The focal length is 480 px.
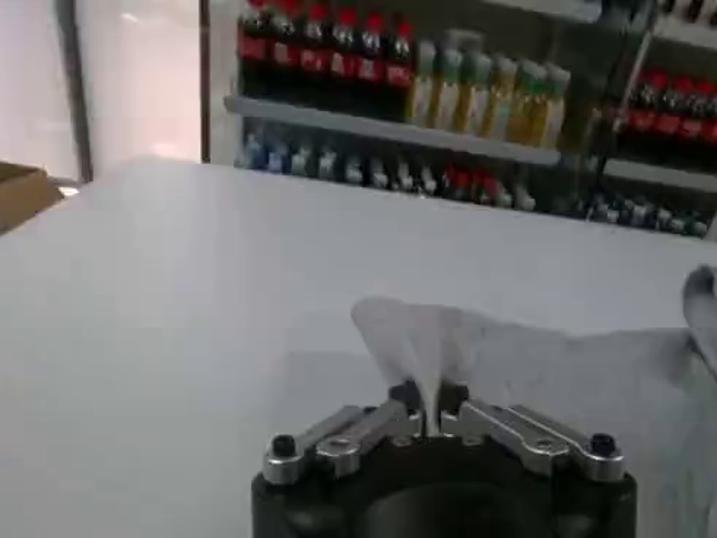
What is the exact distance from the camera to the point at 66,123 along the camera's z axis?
187.3 cm

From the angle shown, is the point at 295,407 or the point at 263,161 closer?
the point at 295,407

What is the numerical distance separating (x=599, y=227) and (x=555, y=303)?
23.4 cm

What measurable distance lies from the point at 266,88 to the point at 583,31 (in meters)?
0.888

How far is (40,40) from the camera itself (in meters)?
1.751

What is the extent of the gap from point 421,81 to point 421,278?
3.129ft

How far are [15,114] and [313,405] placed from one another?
83.56 inches

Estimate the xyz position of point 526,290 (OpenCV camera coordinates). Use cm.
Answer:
(14.6, 1.8, 40.7)

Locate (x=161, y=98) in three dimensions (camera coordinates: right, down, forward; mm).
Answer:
(-711, -617, 1813)

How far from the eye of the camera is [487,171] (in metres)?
1.428

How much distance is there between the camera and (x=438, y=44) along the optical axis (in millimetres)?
1259

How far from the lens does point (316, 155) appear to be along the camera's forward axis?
4.603 feet

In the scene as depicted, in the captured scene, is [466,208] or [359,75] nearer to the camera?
[466,208]

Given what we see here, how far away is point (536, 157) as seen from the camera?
50.13 inches

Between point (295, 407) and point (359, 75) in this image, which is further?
point (359, 75)

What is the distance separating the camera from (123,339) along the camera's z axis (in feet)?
0.944

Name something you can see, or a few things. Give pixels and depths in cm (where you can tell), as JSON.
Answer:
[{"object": "grey shirt", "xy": [573, 395]}, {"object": "table", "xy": [149, 294], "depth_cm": 33.1}]

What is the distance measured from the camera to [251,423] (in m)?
0.244
